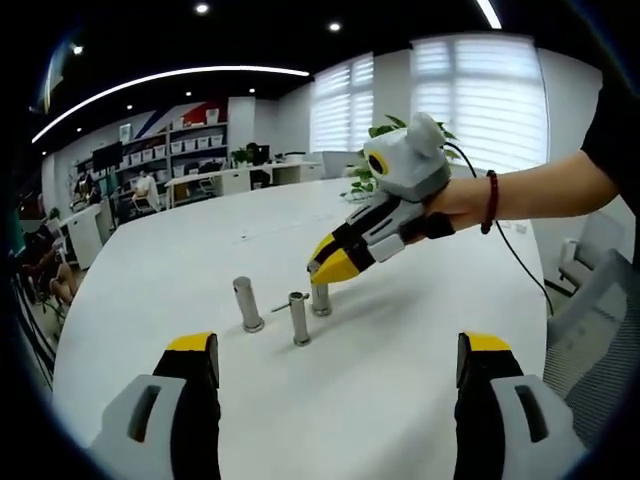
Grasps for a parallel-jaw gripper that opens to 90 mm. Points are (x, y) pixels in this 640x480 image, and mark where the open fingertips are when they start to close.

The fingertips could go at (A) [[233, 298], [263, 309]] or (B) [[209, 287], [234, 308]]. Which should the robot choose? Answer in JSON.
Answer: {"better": "A", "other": "finger_hits_object"}

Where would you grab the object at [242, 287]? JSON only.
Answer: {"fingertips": [[230, 314], [262, 294]]}

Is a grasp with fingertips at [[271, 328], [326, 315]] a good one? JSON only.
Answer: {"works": true}

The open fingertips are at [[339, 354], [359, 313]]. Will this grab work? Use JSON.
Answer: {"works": false, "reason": "misses"}

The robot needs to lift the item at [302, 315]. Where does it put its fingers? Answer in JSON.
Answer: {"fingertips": [[281, 321], [316, 318]]}

